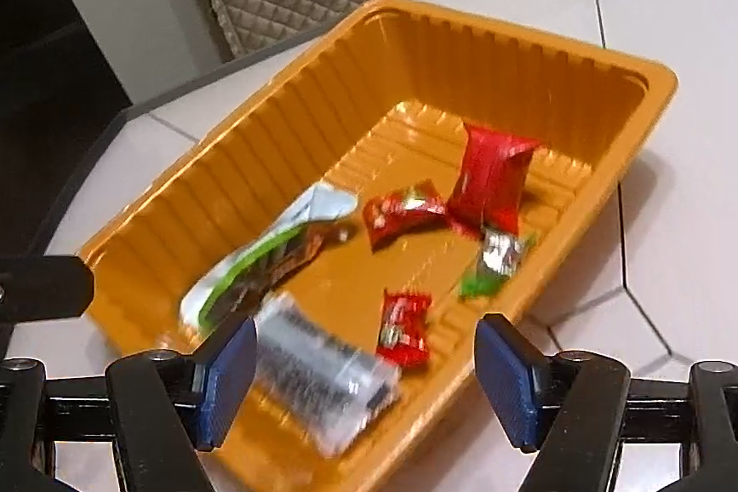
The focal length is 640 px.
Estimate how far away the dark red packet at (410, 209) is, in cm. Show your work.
Actual size ~ 4.5 cm
Edge pixels: (365, 227), (441, 198)
Size in pixels = sqrt((441 - 365)**2 + (227 - 198)**2) = 81 px
Depth = focal length * actual size / size in pixels = 640 * 4.5 / 81 = 35.6 cm
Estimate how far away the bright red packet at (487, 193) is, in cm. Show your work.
Actual size ~ 5.6 cm
Edge pixels: (478, 234), (503, 133)
Size in pixels = sqrt((503 - 478)**2 + (234 - 133)**2) = 104 px
Depth = focal length * actual size / size in pixels = 640 * 5.6 / 104 = 34.5 cm
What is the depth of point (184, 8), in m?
1.34
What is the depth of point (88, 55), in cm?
246.0
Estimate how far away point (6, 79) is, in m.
2.58
